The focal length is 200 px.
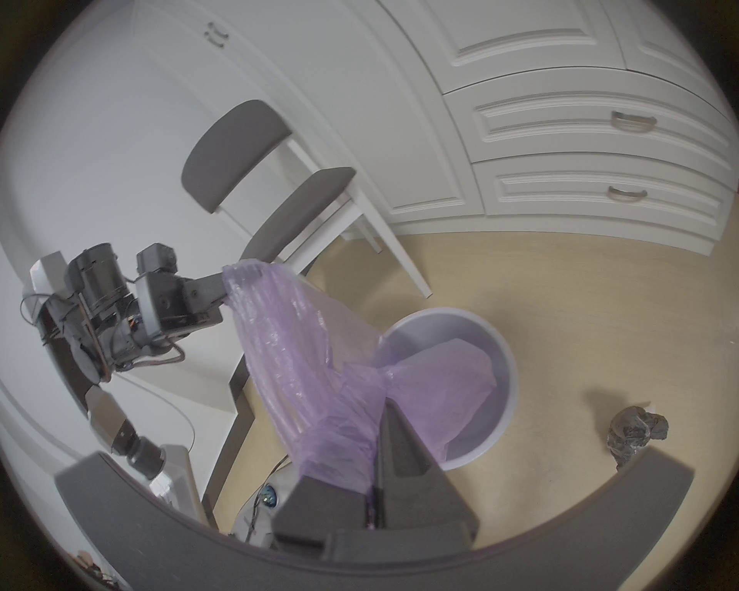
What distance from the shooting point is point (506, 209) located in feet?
1.57

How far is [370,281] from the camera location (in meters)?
0.82

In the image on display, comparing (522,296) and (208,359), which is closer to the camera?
(522,296)

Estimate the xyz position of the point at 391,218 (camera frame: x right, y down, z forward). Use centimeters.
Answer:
(8.9, -31.7, 77.3)

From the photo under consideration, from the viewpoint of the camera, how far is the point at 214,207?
0.53 m

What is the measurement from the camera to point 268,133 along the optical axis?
0.47m

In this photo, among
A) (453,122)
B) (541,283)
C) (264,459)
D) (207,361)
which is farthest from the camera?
(207,361)

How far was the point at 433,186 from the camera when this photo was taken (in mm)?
546

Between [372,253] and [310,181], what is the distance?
482 millimetres

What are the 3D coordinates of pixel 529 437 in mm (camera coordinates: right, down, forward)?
(321, 282, 279)

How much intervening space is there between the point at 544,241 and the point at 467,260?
24.8 centimetres

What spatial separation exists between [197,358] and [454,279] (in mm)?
1252

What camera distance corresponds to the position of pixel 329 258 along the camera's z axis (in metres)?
1.16

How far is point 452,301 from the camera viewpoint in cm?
56.0

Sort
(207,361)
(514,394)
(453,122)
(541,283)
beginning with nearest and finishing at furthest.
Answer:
(514,394), (453,122), (541,283), (207,361)

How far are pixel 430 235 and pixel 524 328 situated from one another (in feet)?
1.63

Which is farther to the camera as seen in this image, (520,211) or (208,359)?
(208,359)

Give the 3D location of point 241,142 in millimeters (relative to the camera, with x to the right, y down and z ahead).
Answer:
(-396, -478, 454)

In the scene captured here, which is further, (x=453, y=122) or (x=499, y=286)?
(x=499, y=286)

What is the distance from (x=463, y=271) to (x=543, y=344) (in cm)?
31.4

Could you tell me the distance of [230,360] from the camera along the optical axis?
0.95 metres

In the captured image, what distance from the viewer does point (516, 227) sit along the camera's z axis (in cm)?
52.0

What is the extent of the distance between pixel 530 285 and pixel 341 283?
75.0 cm
